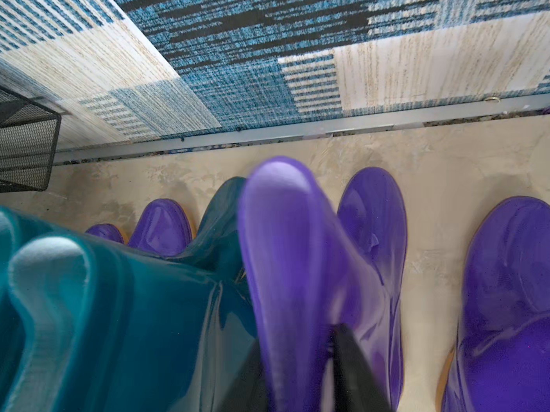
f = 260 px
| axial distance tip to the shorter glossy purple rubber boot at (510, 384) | 3.0 centimetres |
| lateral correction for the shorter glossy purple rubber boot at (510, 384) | right |
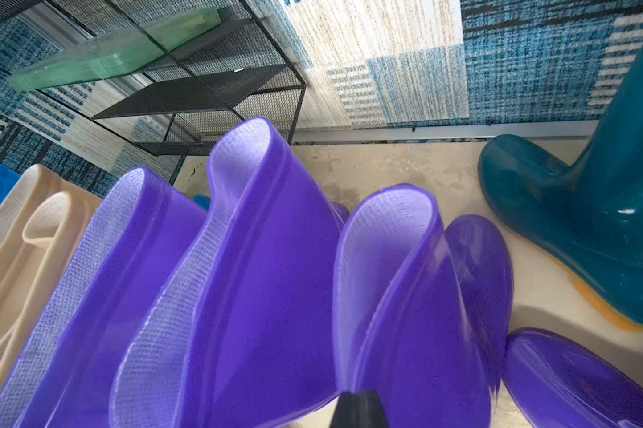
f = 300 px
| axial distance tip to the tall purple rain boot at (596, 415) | 8.5 centimetres |
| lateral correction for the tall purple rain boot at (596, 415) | right |
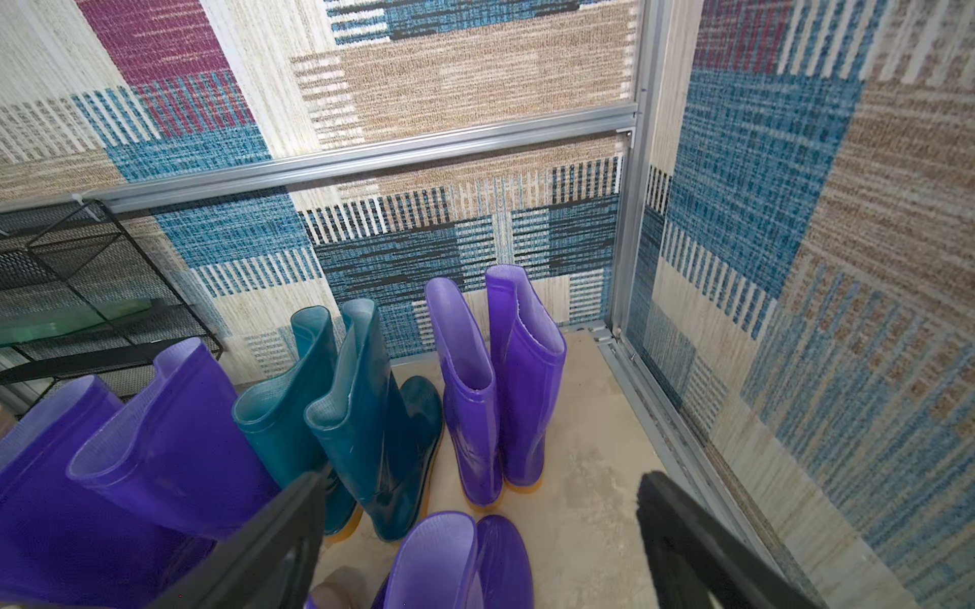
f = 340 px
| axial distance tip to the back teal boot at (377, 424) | 19.6 centimetres |
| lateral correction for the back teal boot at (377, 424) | left |
